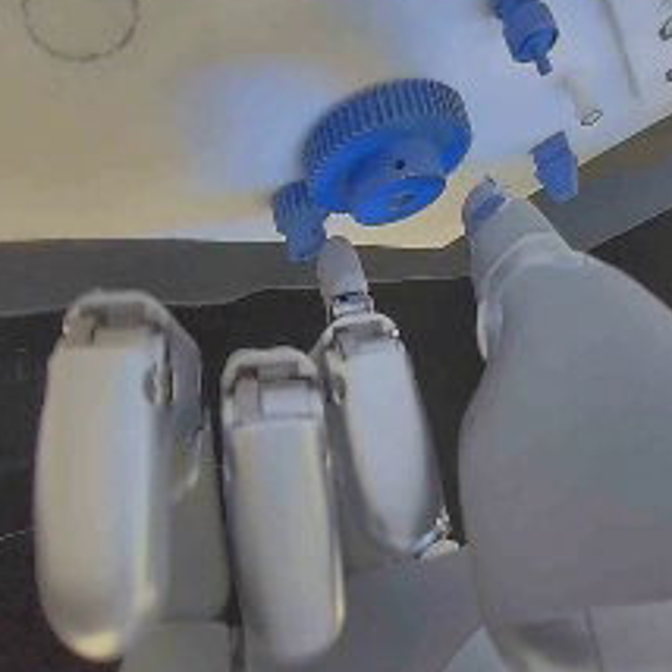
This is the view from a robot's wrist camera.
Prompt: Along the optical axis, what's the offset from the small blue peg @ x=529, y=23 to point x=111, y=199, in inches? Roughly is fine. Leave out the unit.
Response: 2

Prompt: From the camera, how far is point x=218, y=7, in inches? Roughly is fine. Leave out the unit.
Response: 3

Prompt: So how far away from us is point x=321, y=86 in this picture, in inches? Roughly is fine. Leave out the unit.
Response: 4

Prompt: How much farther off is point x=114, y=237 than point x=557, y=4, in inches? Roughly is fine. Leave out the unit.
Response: 2

